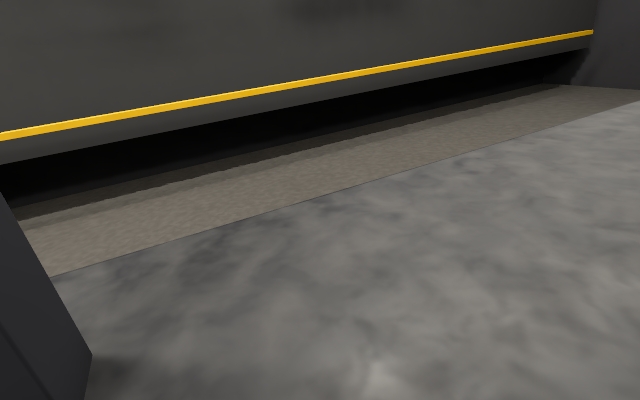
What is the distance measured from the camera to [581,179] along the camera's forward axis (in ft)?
1.23

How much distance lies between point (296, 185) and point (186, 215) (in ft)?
2.49

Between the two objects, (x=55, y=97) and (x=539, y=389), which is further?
(x=55, y=97)

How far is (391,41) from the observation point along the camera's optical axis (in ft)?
9.64

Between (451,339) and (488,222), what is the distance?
0.15 m

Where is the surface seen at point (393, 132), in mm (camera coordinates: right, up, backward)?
(720, 661, -3385)

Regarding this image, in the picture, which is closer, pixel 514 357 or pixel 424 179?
pixel 514 357

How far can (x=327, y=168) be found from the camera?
8.848ft

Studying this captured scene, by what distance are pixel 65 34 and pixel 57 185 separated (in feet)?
4.21

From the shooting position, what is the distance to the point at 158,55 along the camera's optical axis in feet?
7.48

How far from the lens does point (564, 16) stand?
3.66m

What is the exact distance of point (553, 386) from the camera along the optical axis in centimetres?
17.5

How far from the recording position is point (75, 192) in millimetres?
2851

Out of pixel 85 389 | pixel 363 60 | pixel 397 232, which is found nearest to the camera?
pixel 85 389

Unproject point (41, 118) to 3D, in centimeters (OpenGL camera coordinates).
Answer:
(-172.7, 50.5, -214.3)

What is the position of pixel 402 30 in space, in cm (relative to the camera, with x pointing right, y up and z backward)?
(70.3, 144.4, -294.4)

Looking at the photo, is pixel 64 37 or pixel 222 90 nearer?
pixel 64 37

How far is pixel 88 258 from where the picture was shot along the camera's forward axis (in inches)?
73.87

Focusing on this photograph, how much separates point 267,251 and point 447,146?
2784mm

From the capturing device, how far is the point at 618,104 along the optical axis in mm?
3348

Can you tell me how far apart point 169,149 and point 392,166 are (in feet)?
6.32

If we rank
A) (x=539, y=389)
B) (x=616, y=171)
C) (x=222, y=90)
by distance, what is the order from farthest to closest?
(x=222, y=90) > (x=616, y=171) > (x=539, y=389)

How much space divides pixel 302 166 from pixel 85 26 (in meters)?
1.65
